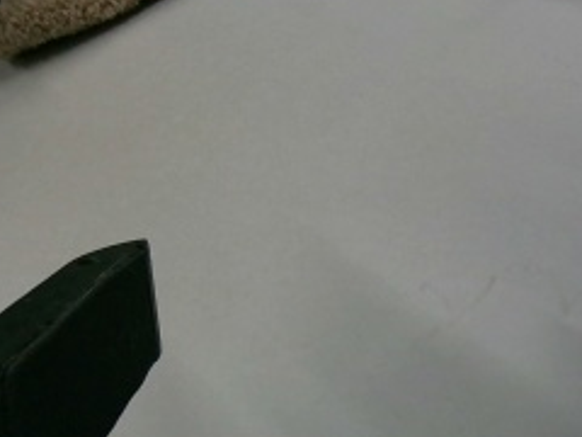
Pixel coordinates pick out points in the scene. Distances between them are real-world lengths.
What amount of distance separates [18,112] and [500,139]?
20.9 centimetres

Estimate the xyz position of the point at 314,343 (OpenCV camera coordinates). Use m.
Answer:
(0.006, 0.032, 0.134)

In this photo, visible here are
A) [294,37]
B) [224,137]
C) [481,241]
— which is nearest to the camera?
[481,241]

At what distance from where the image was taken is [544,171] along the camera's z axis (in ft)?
0.47

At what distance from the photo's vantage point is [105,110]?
0.756 feet

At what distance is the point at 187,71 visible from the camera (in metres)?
0.23

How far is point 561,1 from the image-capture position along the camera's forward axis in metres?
0.18

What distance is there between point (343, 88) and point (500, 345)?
111mm

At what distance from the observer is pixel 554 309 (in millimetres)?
118

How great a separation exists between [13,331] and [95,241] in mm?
120

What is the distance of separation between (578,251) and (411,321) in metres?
0.05

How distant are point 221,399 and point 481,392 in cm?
6.3

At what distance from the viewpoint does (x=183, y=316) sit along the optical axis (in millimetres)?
152

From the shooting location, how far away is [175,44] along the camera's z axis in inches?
9.73

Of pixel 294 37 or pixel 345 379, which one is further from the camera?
pixel 294 37

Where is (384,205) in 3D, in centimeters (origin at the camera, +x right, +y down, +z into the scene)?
(2.8, -0.4, 15.3)

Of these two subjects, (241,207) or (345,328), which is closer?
(345,328)

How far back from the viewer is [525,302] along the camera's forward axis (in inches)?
4.78

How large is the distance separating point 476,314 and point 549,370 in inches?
0.82

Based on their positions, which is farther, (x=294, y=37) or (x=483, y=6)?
(x=294, y=37)

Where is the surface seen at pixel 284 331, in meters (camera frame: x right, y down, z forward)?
(-0.001, 0.029, 0.139)

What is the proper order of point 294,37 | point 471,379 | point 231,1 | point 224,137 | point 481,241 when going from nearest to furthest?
point 471,379, point 481,241, point 224,137, point 294,37, point 231,1

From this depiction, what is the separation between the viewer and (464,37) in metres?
0.19
